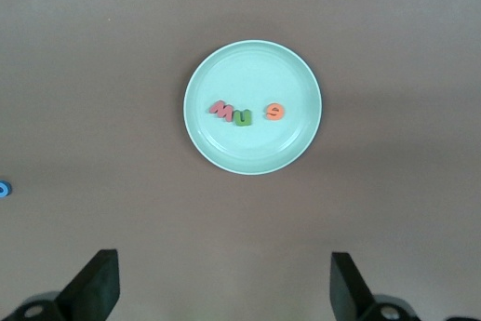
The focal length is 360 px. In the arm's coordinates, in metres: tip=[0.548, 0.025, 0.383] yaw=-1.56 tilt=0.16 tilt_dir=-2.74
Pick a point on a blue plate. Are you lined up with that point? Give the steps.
Blue plate: pixel (250, 75)
Spot straight below the gripper: (225, 103)
Error right in the image ~ 0.038 m
Error up in the image ~ 0.040 m
Image right, in the arm's axes = (cos(yaw), sin(yaw)) = (cos(-1.56), sin(-1.56)) = (0.011, -1.000)
Image up, in the arm's axes = (-sin(yaw), cos(yaw)) = (1.000, 0.011)
Move = error right * image right + error up * image up = 0.038 * (0.011, -1.000) + 0.040 * (1.000, 0.011) = (0.040, -0.038) m
New position = tip + move = (0.548, 0.025) + (0.040, -0.038) = (0.588, -0.013) m
Length of the move = sqrt(0.040**2 + (-0.038)**2) = 0.055 m
Lined up (within 0.02 m)? 0.055 >= 0.02, so no
